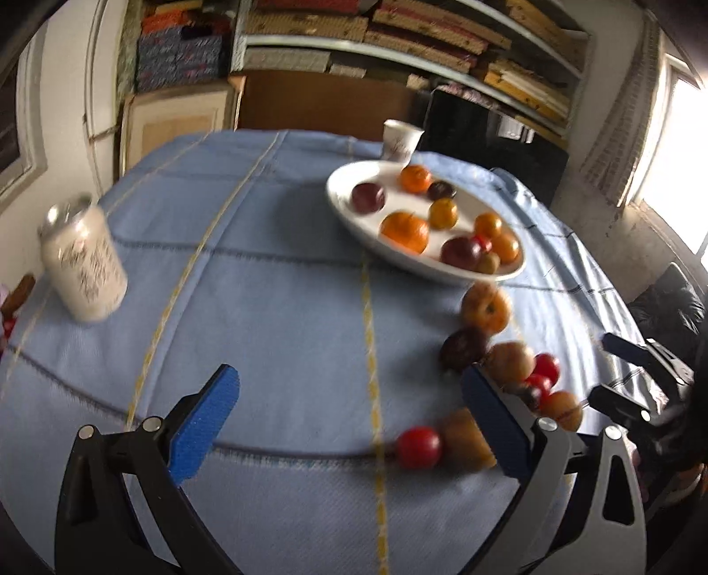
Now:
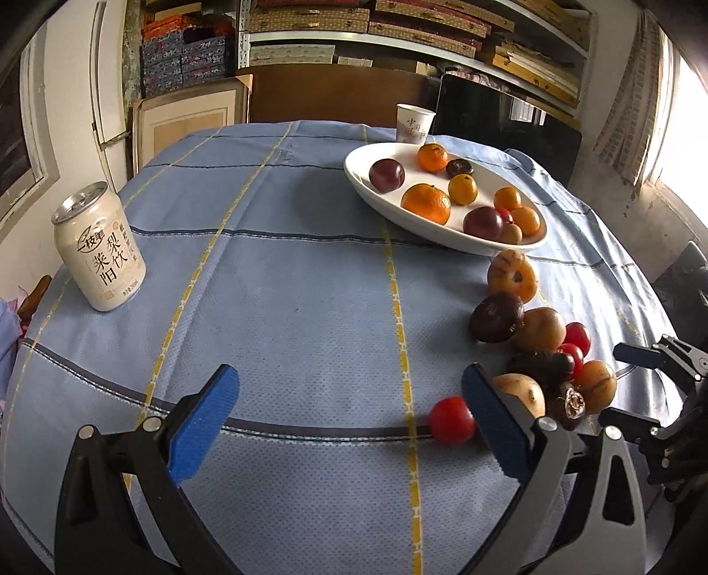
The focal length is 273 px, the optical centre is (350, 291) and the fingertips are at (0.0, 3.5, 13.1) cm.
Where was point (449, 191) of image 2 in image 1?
[430, 215]
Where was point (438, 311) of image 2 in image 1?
[410, 340]
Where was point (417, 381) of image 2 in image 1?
[386, 409]
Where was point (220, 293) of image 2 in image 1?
[199, 314]
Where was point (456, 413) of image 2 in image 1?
[423, 440]
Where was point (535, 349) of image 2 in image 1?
[503, 381]
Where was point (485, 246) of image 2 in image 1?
[461, 276]
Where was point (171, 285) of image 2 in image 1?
[152, 302]
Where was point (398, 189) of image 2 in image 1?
[379, 211]
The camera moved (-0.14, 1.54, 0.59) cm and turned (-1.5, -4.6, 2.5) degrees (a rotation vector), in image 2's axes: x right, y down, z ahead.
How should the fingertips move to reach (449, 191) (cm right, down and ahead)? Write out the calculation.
Same point in image 1: (430, 215)
Lens distortion: too large to triangulate
Estimated depth ≈ 29.8 cm
Right of the camera ≈ 12.0 cm
Down from the camera ≈ -12.1 cm
Offset = (right, down, depth) − fingertips = (12.0, -12.1, 29.8) − (0.0, 3.5, 13.1) = (12.0, -15.6, 16.7) cm
Would closing now pinch that exact spot? no
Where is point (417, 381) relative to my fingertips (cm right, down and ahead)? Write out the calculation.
Same point in image 1: (386, 409)
Lens distortion: too large to triangulate
Estimated depth ≈ 15.7 cm
Right of the camera ≈ 4.1 cm
Down from the camera ≈ 5.5 cm
Offset = (right, down, depth) − fingertips = (4.1, 5.5, 15.7) − (0.0, 3.5, 13.1) = (4.1, 2.0, 2.6) cm
Would closing now pinch that exact spot? no
